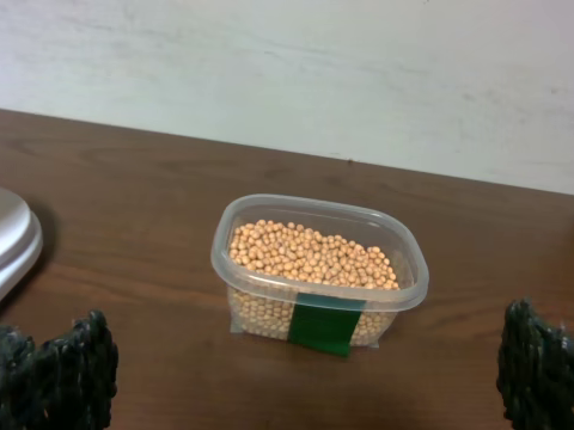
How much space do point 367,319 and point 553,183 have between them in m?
0.537

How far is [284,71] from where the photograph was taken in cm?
54.7

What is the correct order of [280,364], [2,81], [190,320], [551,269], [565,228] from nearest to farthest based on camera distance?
[280,364], [190,320], [551,269], [565,228], [2,81]

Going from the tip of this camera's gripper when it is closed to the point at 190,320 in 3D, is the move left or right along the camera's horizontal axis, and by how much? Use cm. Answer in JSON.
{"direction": "left", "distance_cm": 7.8}

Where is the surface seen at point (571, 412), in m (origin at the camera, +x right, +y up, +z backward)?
(0.048, -0.034, -0.064)

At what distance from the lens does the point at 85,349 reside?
0.086 m

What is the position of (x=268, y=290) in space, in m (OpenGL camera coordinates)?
(-0.012, -0.049, -0.254)

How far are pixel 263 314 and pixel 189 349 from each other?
60mm

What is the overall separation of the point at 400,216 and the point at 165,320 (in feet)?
1.013

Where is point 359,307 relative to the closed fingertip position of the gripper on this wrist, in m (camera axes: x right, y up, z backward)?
(0.045, -0.027, -0.160)

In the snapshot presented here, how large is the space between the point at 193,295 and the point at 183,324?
3.1 cm

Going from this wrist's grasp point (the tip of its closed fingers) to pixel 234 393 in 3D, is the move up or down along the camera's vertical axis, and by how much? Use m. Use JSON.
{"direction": "down", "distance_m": 0.084}

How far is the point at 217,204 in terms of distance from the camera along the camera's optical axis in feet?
1.479

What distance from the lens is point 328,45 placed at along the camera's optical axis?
0.527 metres

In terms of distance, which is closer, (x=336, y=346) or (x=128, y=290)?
(x=336, y=346)

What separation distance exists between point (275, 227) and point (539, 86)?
0.477m

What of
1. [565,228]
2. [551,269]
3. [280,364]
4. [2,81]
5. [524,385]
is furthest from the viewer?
[2,81]

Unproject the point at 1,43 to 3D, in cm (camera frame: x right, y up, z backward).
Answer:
(-38.9, 23.5, -53.7)

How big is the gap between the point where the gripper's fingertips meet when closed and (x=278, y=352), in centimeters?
20.6

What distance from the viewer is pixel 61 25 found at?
1.719 feet

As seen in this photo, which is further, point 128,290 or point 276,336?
point 128,290

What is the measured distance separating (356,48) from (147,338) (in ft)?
1.463

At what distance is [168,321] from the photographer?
301 mm

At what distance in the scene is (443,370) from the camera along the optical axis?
11.55 inches

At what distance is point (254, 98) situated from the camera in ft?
1.868

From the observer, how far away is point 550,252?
18.14 inches

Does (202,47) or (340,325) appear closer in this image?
(340,325)
